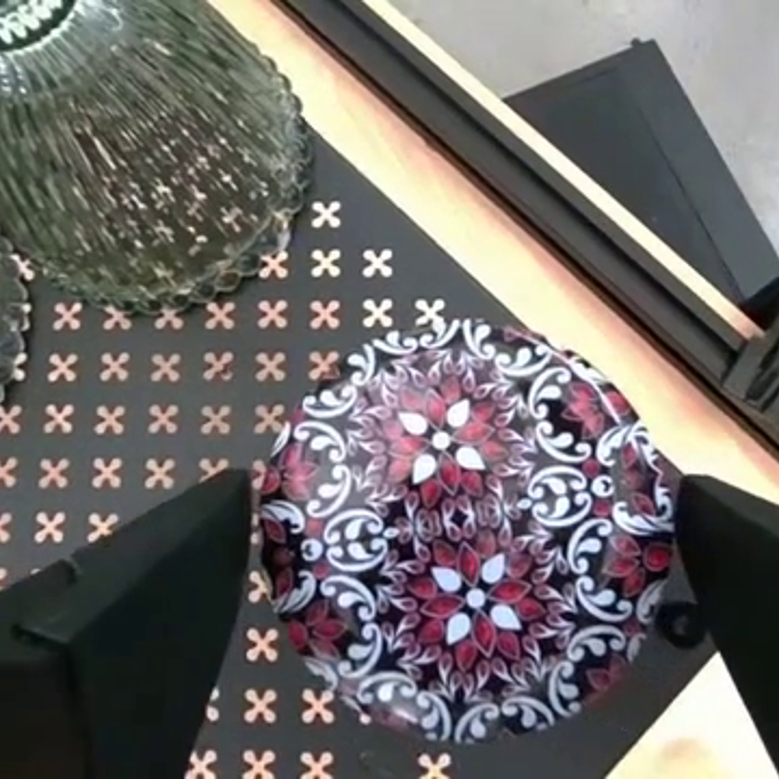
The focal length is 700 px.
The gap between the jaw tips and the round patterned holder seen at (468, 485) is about 1 centimetre.
